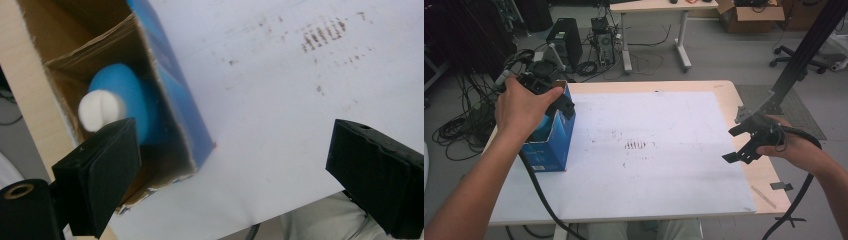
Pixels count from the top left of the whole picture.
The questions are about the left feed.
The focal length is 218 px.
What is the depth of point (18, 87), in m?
0.398
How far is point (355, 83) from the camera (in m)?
0.335
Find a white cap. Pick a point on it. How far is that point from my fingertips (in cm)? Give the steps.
Where the fingertips would meet: at (231, 134), depth ≈ 11.4 cm
White cap: at (101, 110), depth ≈ 15.8 cm
Ahead = object depth − fingertip depth = 15.8 − 11.4 = 4.4 cm
Right of the fingertips ≈ -9.1 cm
Down from the fingertips ≈ -1.5 cm
Straight-line distance = √(ahead² + right² + down²) = √(4.4² + (-9.1)² + (-1.5)²) = 10.2 cm
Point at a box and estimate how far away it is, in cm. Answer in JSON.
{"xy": [172, 100], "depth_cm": 19.4}
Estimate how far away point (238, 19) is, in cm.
34.6
